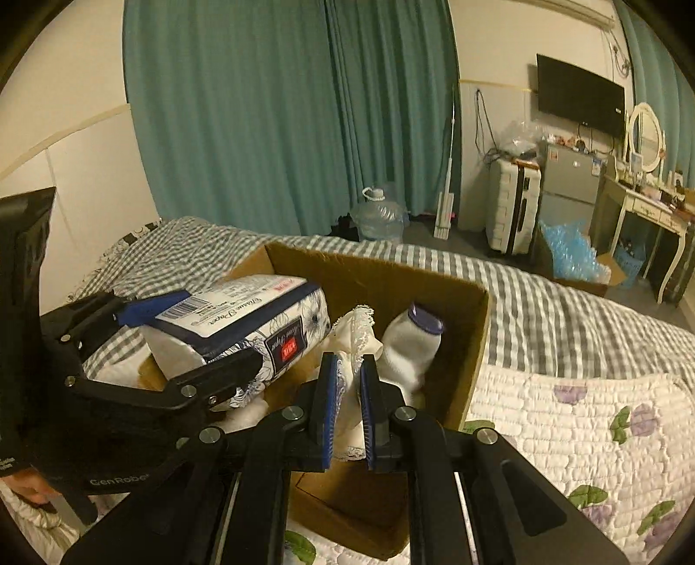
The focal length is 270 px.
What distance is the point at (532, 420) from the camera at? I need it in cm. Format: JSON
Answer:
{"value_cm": 19}
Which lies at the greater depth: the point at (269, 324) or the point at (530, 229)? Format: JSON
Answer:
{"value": "point at (530, 229)"}
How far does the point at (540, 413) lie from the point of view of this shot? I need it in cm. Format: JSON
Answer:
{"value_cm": 20}
